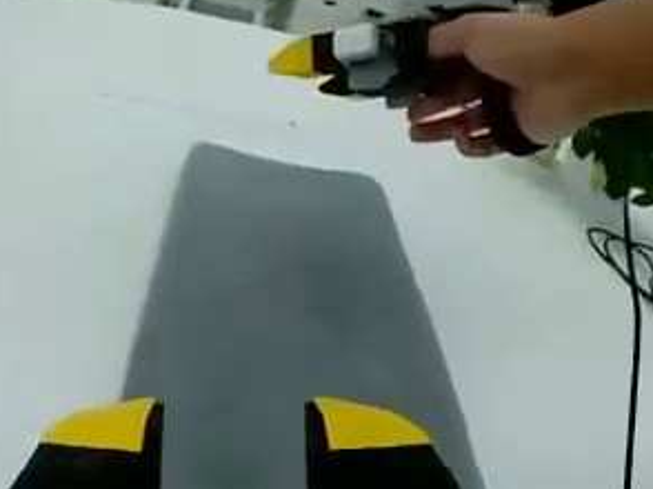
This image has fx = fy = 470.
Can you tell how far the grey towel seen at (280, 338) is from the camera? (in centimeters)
I'd say 29.2 cm.
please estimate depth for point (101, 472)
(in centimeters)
7.4 cm, roughly.
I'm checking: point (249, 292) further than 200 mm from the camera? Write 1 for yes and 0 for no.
1
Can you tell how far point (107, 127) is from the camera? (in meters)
Approximately 0.426 m.
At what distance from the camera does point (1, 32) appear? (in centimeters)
The depth is 55.1 cm.
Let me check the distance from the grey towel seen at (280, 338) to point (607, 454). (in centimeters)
That's roughly 27.3 cm.
